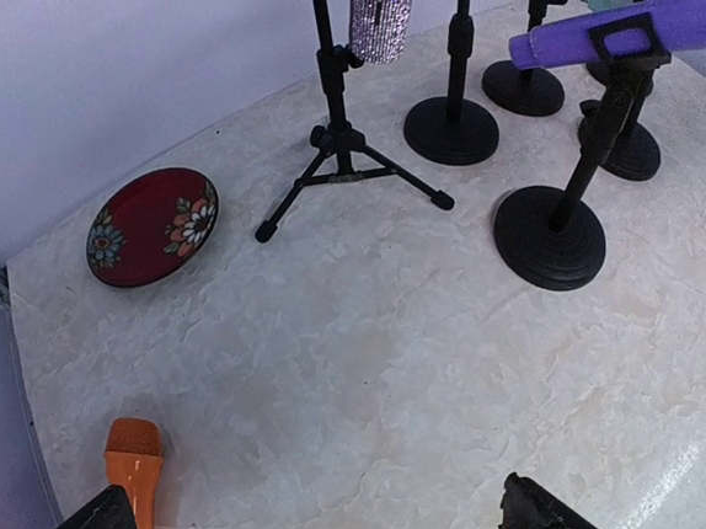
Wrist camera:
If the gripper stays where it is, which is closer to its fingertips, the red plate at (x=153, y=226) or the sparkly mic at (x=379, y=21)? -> the sparkly mic
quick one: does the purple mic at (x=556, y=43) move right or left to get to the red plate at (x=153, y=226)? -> left
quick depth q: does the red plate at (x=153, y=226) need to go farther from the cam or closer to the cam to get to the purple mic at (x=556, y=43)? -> closer
